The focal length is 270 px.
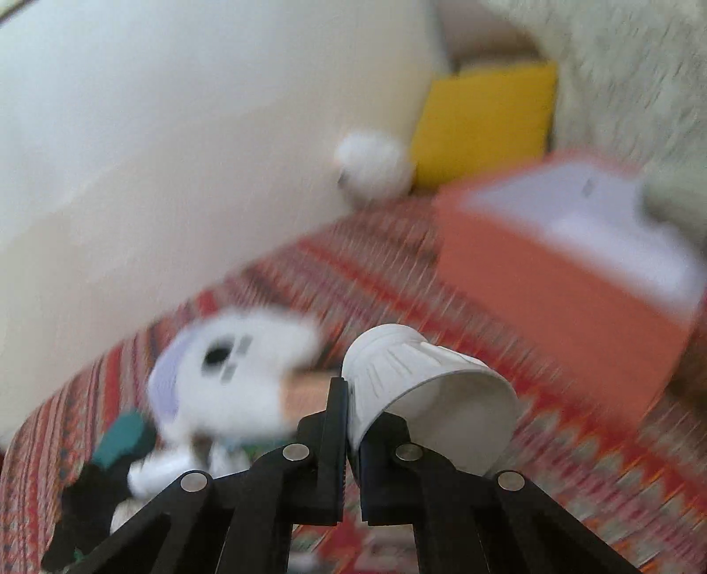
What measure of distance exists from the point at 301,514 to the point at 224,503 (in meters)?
0.021

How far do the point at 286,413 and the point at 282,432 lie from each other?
14 mm

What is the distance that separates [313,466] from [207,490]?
0.105ft

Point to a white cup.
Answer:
(423,393)

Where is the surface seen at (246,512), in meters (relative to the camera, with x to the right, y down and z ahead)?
(-0.025, 0.051, 0.046)

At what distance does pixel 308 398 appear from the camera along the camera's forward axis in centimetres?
17.9

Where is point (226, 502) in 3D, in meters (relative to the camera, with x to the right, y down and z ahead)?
(-0.033, 0.054, 0.051)

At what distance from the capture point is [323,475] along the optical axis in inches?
2.50

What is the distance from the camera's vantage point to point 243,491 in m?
0.053

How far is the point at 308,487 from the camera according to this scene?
2.42 inches

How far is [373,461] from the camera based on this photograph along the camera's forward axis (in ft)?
0.231

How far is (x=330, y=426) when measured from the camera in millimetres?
82

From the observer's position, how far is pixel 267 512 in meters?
0.047

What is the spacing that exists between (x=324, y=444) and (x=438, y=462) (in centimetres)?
3.5

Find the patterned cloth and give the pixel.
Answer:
(375, 283)

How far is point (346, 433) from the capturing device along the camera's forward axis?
83mm
